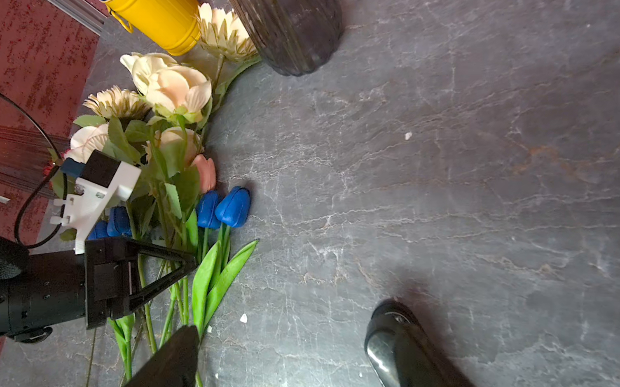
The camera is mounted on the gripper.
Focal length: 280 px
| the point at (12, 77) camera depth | 0.50 m |
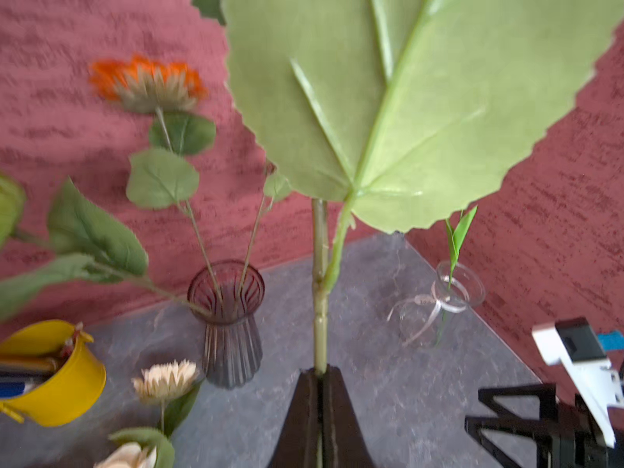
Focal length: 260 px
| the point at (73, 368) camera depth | 0.37 m |
